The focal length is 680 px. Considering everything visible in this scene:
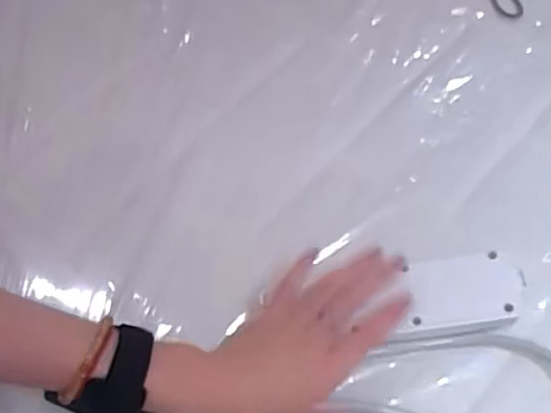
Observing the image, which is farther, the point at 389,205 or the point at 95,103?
the point at 95,103

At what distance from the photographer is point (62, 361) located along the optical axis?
38.6cm

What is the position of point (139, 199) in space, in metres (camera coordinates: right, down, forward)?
(-0.121, -0.006, 0.595)

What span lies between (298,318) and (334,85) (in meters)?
0.250

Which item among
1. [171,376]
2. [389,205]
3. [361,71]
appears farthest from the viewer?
[361,71]

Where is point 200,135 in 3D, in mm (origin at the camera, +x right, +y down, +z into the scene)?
(-68, -64, 606)

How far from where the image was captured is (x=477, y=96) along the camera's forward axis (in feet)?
1.944

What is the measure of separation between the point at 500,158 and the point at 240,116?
225 mm

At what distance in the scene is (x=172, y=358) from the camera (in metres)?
0.418

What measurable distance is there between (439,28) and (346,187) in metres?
0.203

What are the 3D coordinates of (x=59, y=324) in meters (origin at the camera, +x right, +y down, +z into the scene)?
(-0.126, 0.068, 0.393)

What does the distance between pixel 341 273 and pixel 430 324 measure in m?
0.074

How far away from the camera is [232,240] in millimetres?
577

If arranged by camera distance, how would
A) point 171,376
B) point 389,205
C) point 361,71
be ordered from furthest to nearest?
1. point 361,71
2. point 389,205
3. point 171,376

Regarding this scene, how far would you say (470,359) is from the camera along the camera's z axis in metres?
0.489

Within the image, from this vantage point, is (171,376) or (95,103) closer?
(171,376)

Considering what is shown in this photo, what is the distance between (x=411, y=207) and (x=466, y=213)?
43mm

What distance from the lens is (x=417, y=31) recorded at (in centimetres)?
64.6

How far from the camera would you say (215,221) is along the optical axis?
0.580m

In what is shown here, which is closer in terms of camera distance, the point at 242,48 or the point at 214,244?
the point at 214,244

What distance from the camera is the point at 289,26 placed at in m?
0.665

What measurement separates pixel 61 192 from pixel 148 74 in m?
0.143

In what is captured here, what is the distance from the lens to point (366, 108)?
596 mm
